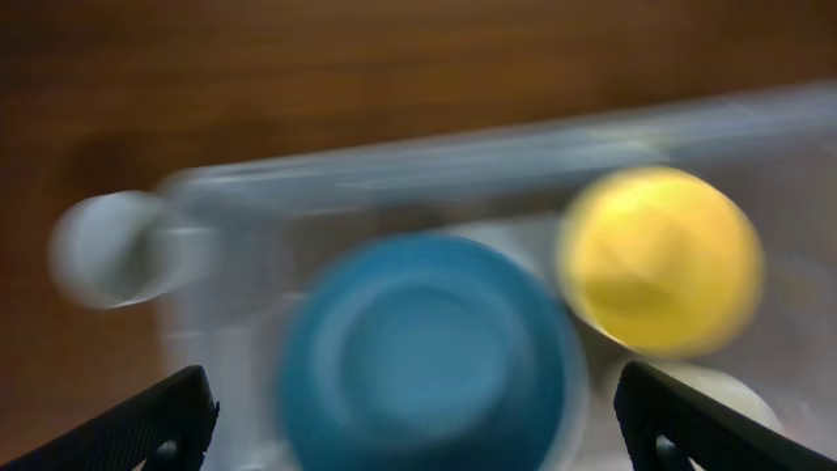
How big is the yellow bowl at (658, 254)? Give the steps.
Real size: about 17.3 cm
Edges: (569, 209), (751, 313)
Size in the image = sqrt((751 - 569)^2 + (313 - 209)^2) = 210 px
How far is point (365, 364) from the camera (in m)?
0.331
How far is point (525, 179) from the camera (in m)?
0.352
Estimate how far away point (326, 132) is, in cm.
35.9
